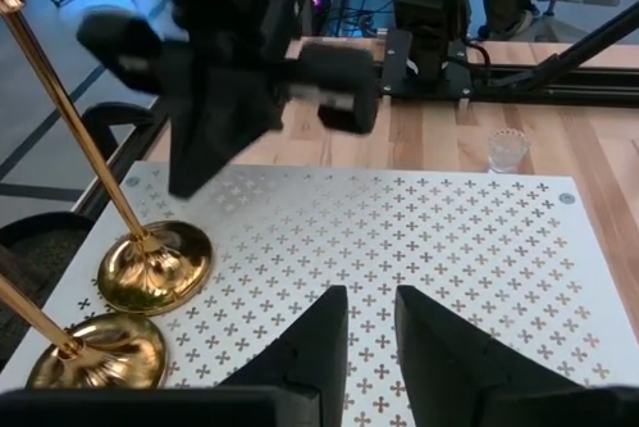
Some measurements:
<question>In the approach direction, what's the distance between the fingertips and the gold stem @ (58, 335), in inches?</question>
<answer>2.4 inches</answer>
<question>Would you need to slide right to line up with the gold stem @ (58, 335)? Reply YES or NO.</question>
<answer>NO</answer>
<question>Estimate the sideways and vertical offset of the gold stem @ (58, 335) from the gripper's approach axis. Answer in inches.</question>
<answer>5.3 inches left / 2.0 inches down</answer>
